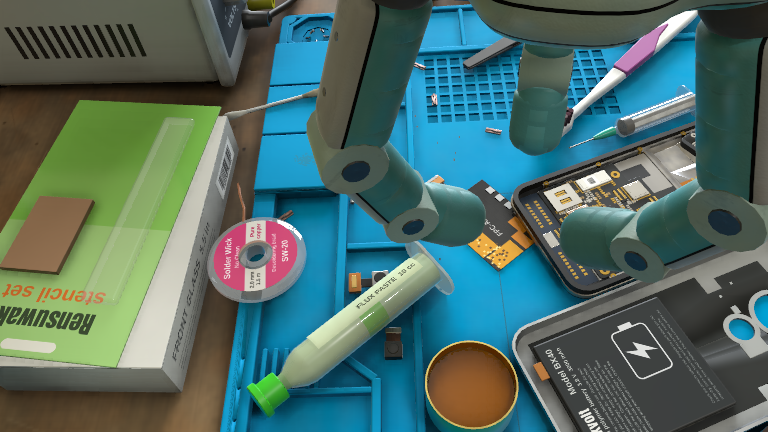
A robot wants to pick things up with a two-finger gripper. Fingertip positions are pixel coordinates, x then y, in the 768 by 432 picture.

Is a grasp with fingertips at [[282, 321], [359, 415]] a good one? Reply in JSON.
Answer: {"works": true}

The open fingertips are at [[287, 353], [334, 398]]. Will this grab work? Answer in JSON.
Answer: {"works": true}

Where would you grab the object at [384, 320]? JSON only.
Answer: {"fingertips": [[325, 313], [381, 366]]}

